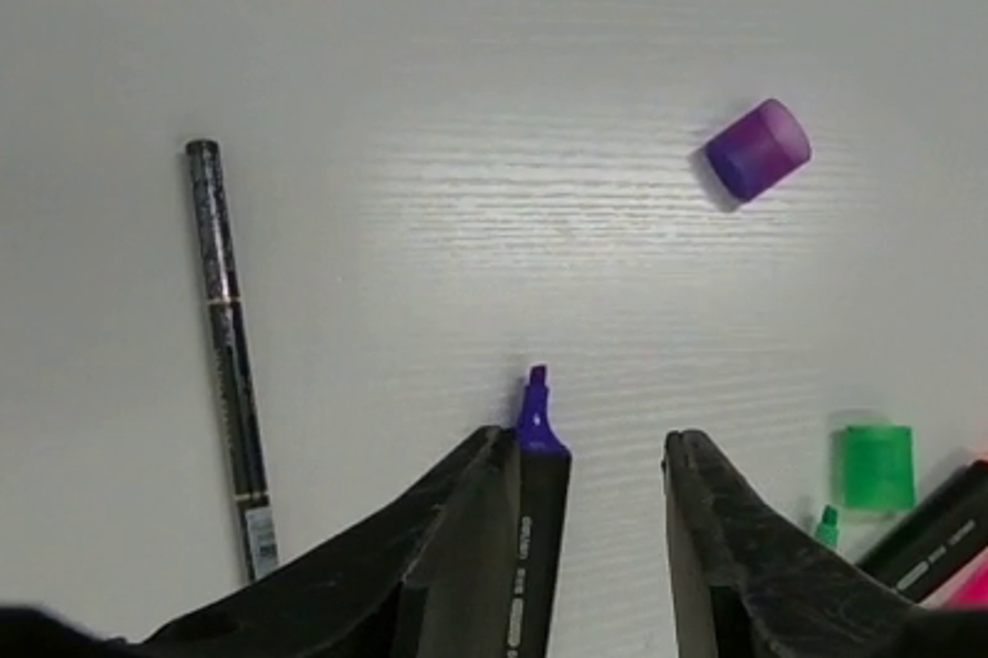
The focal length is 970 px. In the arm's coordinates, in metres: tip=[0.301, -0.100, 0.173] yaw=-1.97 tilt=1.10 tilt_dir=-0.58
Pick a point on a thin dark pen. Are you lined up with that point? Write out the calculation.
Thin dark pen: at (226, 354)
Spot straight below the gripper: (435, 483)
Offset right in the image ≈ -0.062 m
Offset up in the image ≈ 0.037 m
Image right, in the arm's axes = (cos(yaw), sin(yaw)) = (cos(-1.97), sin(-1.97)) = (-0.389, -0.921)
Image up, in the arm's axes = (-sin(yaw), cos(yaw)) = (0.921, -0.389)
Move = offset right * image right + offset up * image up = -0.062 * (-0.389, -0.921) + 0.037 * (0.921, -0.389) = (0.058, 0.043) m
New position = tip + move = (0.301, -0.100) + (0.058, 0.043) = (0.359, -0.057) m
Length of the move = sqrt(0.058^2 + 0.043^2) = 0.072 m
Lined up (within 0.02 m)? 0.072 >= 0.02, so no
